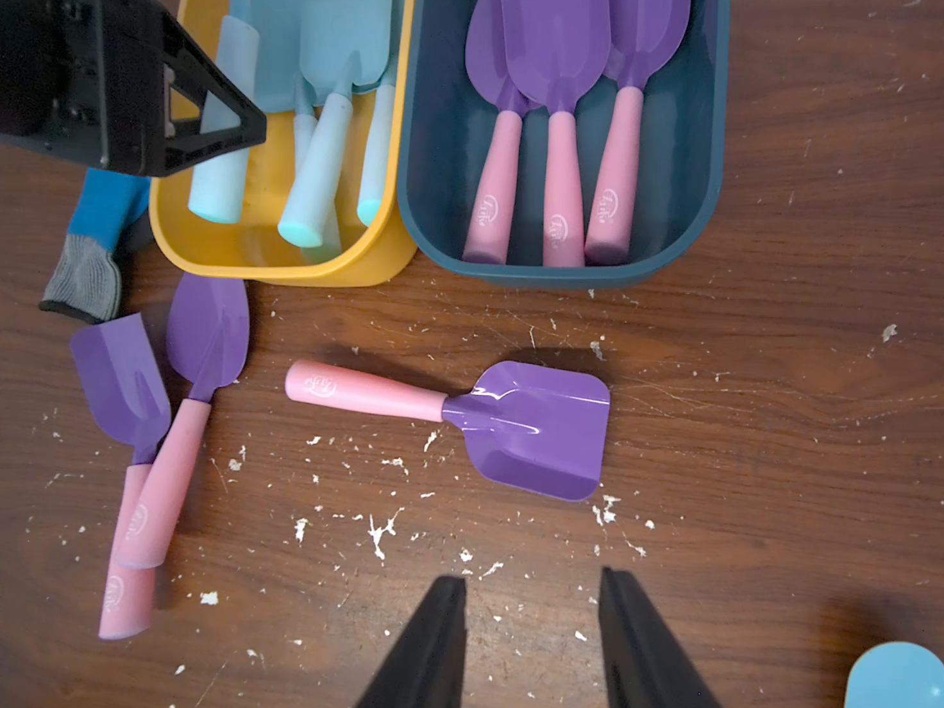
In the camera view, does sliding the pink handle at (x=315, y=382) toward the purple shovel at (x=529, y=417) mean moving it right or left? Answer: Right.
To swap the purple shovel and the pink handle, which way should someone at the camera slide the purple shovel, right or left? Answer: Left.
